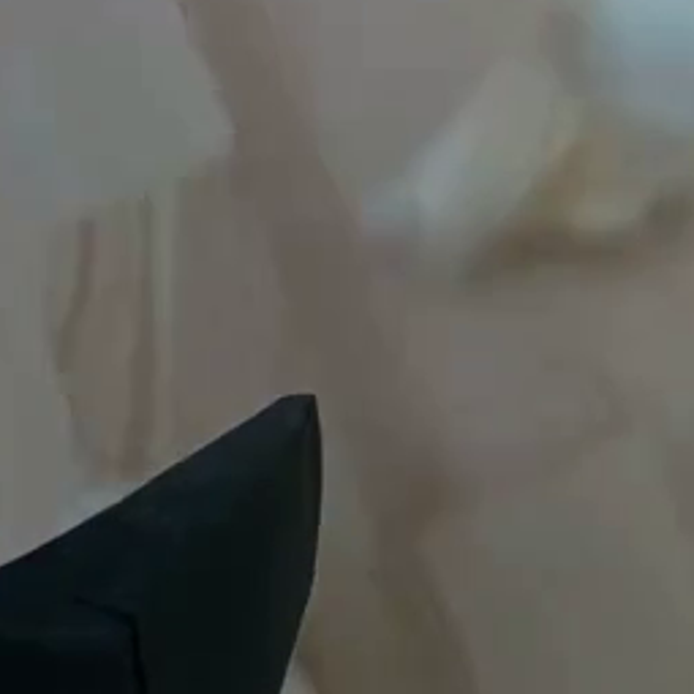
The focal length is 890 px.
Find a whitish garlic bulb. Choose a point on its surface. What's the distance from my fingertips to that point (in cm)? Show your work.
Where the fingertips would meet: at (542, 430), depth ≈ 10.9 cm
Whitish garlic bulb: at (608, 123), depth ≈ 15.5 cm
Ahead = object depth - fingertip depth = 15.5 - 10.9 = 4.6 cm
Right of the fingertips ≈ 1.6 cm
Down from the fingertips ≈ -4.6 cm
Total distance = √(ahead² + right² + down²) = √(4.6² + 1.6² + (-4.6)²) = 6.7 cm
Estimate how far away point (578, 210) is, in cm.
15.4
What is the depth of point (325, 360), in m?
0.15
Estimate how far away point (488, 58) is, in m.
0.17
